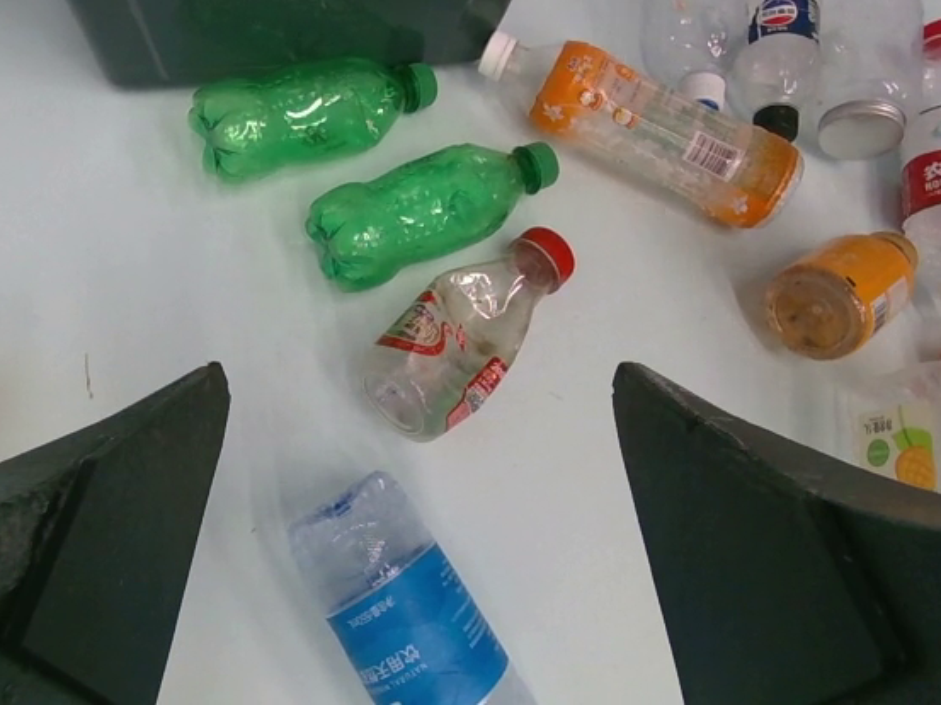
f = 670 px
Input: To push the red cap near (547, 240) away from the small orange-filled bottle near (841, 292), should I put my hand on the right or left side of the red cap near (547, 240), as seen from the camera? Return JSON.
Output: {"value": "right"}
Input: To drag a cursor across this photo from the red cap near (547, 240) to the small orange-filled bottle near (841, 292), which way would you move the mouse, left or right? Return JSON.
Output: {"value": "right"}
